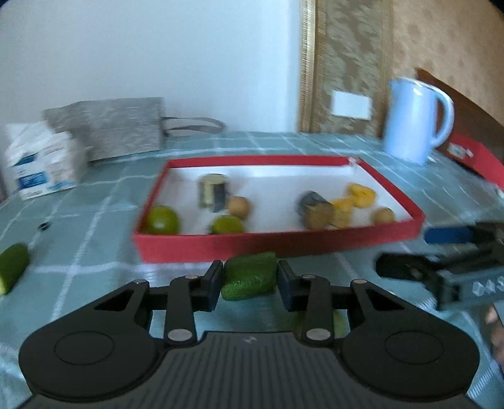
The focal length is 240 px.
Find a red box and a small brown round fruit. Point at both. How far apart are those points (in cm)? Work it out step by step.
Red box: pixel (182, 247), depth ~ 19.4 cm
Small brown round fruit: pixel (238, 206), depth ~ 25.2 cm
Difference in the image plane ~ 5.8 cm
Depth difference = 25.2 - 19.4 = 5.8 cm
Straight-line distance = sqrt(difference in the image plane**2 + depth difference**2) = sqrt(5.8**2 + 5.8**2) = 8.2 cm
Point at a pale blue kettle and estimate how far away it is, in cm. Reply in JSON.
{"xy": [410, 137], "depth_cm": 51.6}
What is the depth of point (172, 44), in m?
0.595
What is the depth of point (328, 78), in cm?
68.2
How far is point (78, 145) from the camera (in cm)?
34.0
